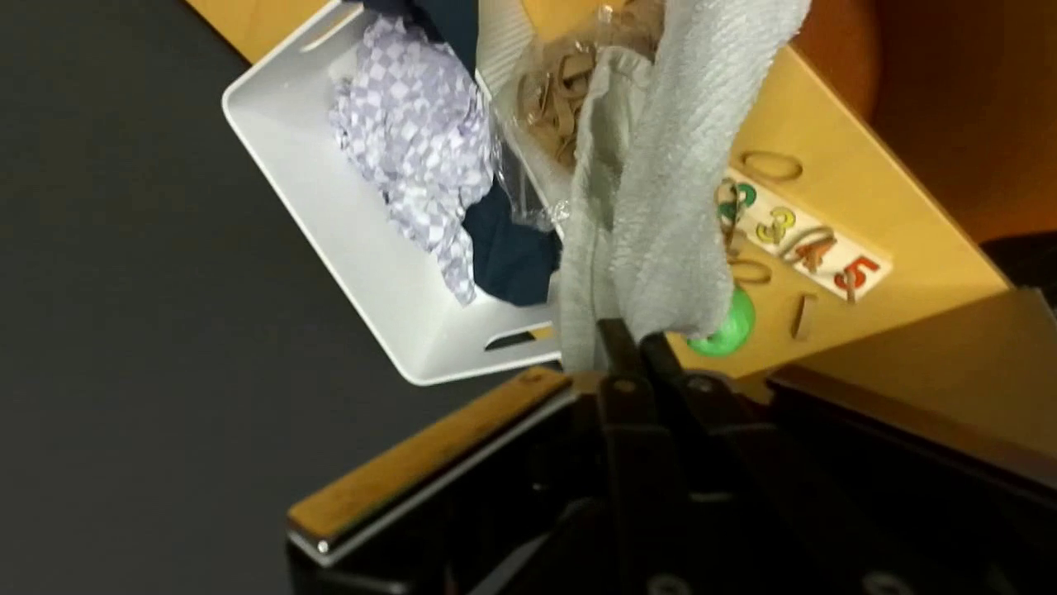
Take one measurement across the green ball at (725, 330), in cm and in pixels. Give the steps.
Physical span: about 7.6 cm
Edge pixels: (704, 355), (751, 302)
Span in the image = sqrt((751 - 704)^2 + (355 - 302)^2) = 71 px
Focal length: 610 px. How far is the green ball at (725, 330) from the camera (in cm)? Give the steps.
Distance from the camera = focal length * physical span / span in the image = 610 * 7.6 / 71 = 65.3 cm
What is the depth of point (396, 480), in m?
0.093
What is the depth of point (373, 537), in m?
0.085
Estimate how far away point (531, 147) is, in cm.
50.8
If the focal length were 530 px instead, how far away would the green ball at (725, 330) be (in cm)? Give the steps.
Distance from the camera = focal length * physical span / span in the image = 530 * 7.6 / 71 = 56.7 cm
